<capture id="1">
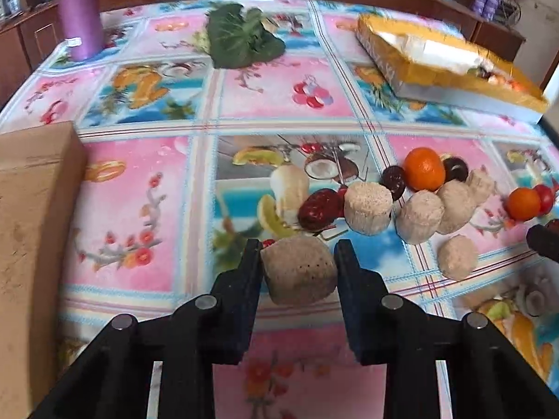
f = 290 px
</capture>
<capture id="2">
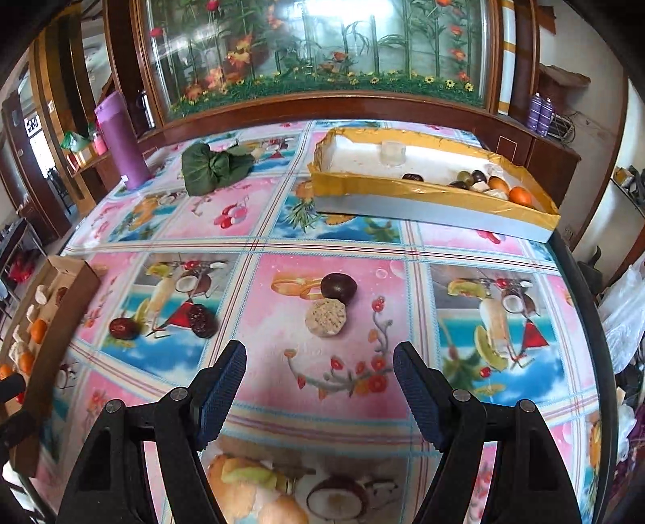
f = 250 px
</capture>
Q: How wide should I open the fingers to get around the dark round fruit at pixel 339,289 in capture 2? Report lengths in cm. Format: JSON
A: {"value_cm": 2.5}
